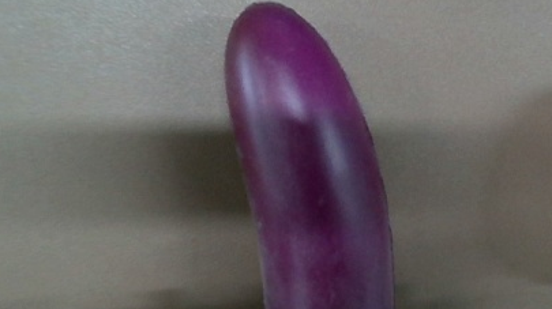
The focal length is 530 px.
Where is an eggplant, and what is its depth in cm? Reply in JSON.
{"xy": [303, 138], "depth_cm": 14.1}
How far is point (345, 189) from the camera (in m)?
0.148
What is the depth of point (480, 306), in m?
0.199
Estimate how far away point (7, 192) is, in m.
0.162
